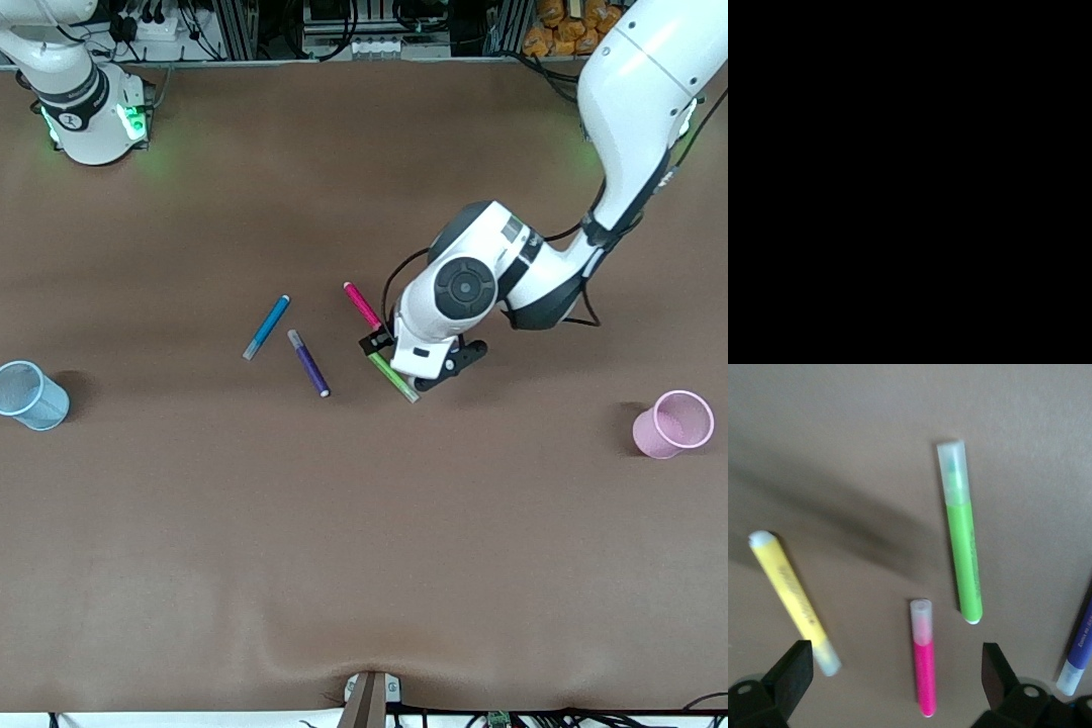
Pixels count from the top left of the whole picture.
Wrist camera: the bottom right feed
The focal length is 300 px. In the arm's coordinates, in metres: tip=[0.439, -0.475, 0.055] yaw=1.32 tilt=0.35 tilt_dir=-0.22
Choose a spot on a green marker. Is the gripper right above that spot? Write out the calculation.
Green marker: at (963, 543)
Going straight down, the gripper lands at: (900, 597)
Offset right in the image ≈ 0.042 m
Offset up in the image ≈ 0.049 m
Image right, in the arm's axes = (cos(yaw), sin(yaw)) = (cos(1.32), sin(1.32)) = (0.248, 0.969)
Image up, in the arm's axes = (-sin(yaw), cos(yaw)) = (-0.969, 0.248)
Move = offset right × image right + offset up × image up = 0.042 × (0.248, 0.969) + 0.049 × (-0.969, 0.248) = (-0.037, 0.053) m
Target = tip + move = (0.439, -0.475) + (-0.037, 0.053) = (0.402, -0.422) m
Length of the move = √((-0.037)² + 0.053²) = 0.065 m
Lined up (within 0.02 m)? 0.065 ≥ 0.02, so no
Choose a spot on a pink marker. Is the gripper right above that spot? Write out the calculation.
Pink marker: at (923, 669)
Going straight down, the gripper lands at: (900, 597)
Offset right in the image ≈ 0.018 m
Offset up in the image ≈ -0.069 m
Image right, in the arm's axes = (cos(yaw), sin(yaw)) = (cos(1.32), sin(1.32)) = (0.248, 0.969)
Image up, in the arm's axes = (-sin(yaw), cos(yaw)) = (-0.969, 0.248)
Move = offset right × image right + offset up × image up = 0.018 × (0.248, 0.969) + (-0.069) × (-0.969, 0.248) = (0.071, 0.000) m
Target = tip + move = (0.439, -0.475) + (0.071, 0.000) = (0.510, -0.475) m
Length of the move = √(0.071² + 0.000²) = 0.071 m
Lined up (within 0.02 m)? 0.071 ≥ 0.02, so no
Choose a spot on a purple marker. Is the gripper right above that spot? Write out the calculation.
Purple marker: at (1090, 629)
Going straight down, the gripper lands at: (900, 597)
Offset right in the image ≈ 0.147 m
Offset up in the image ≈ -0.028 m
Image right, in the arm's axes = (cos(yaw), sin(yaw)) = (cos(1.32), sin(1.32)) = (0.248, 0.969)
Image up, in the arm's axes = (-sin(yaw), cos(yaw)) = (-0.969, 0.248)
Move = offset right × image right + offset up × image up = 0.147 × (0.248, 0.969) + (-0.028) × (-0.969, 0.248) = (0.064, 0.135) m
Target = tip + move = (0.439, -0.475) + (0.064, 0.135) = (0.503, -0.340) m
Length of the move = √(0.064² + 0.135²) = 0.149 m
Lined up (within 0.02 m)? 0.149 ≥ 0.02, so no
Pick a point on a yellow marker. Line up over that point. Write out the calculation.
Yellow marker: at (793, 600)
Going straight down, the gripper lands at: (900, 597)
Offset right in the image ≈ -0.075 m
Offset up in the image ≈ 0.007 m
Image right, in the arm's axes = (cos(yaw), sin(yaw)) = (cos(1.32), sin(1.32)) = (0.248, 0.969)
Image up, in the arm's axes = (-sin(yaw), cos(yaw)) = (-0.969, 0.248)
Move = offset right × image right + offset up × image up = -0.075 × (0.248, 0.969) + 0.007 × (-0.969, 0.248) = (-0.025, -0.071) m
Target = tip + move = (0.439, -0.475) + (-0.025, -0.071) = (0.414, -0.546) m
Length of the move = √((-0.025)² + (-0.071)²) = 0.075 m
Lined up before the move (within 0.02 m)? 0.075 ≥ 0.02, so no
